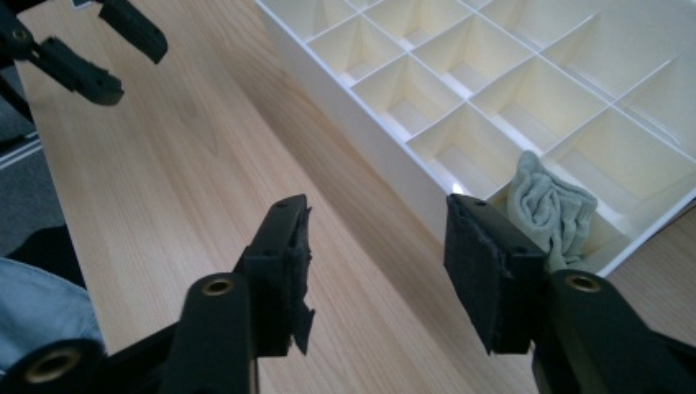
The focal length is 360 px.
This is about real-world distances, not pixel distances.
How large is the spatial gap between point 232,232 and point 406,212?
0.412 ft

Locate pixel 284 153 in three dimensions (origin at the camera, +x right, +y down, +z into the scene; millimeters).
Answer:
(-49, -35, 282)

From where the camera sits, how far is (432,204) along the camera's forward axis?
200mm

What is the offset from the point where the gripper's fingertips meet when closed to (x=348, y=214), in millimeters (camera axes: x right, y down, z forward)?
(-7, 3, 142)

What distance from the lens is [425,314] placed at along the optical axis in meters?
0.219

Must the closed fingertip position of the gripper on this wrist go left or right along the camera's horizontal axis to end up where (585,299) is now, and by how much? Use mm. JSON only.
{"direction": "right", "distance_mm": 33}

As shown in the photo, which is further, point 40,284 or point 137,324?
point 40,284

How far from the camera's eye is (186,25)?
14.31 inches

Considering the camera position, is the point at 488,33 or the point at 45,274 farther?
the point at 45,274

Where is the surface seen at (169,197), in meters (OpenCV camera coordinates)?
(-0.137, 0.000, 0.276)

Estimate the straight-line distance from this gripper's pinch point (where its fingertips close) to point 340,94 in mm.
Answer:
126

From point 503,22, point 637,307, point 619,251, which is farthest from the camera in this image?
point 503,22

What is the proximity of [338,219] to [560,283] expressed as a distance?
193 millimetres

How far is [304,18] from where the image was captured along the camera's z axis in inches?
12.20

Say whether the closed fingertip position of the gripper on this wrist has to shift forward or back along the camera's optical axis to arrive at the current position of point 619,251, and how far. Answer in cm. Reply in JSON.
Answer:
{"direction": "forward", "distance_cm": 3.9}

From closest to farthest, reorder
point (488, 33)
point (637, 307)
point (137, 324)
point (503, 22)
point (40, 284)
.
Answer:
point (637, 307), point (137, 324), point (488, 33), point (503, 22), point (40, 284)

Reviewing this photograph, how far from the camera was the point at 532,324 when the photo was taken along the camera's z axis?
71mm

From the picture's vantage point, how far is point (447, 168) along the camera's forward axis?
10.19 inches

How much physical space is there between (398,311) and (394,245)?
0.043 metres

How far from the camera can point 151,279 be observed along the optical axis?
0.815 ft

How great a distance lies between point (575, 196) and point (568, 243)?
0.025 m

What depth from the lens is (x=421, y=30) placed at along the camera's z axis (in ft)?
1.052

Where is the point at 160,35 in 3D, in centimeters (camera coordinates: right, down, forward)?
(-11.9, -10.4, 22.5)

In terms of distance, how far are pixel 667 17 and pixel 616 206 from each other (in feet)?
0.394

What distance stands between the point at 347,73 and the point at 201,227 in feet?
0.573

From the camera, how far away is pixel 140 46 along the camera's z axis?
0.746 feet
